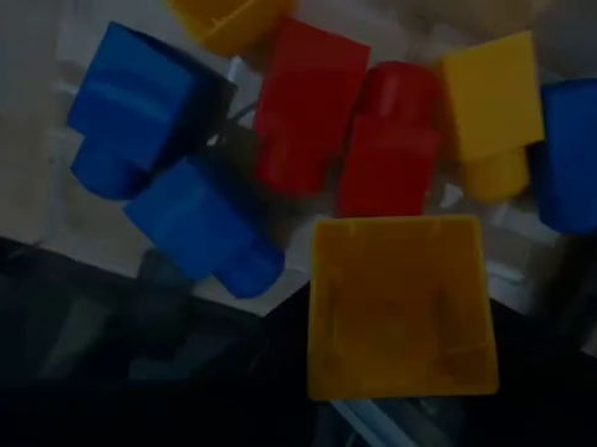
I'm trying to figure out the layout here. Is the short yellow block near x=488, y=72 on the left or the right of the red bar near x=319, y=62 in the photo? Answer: right
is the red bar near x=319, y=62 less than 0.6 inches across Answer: no
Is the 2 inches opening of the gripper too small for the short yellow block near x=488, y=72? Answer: no
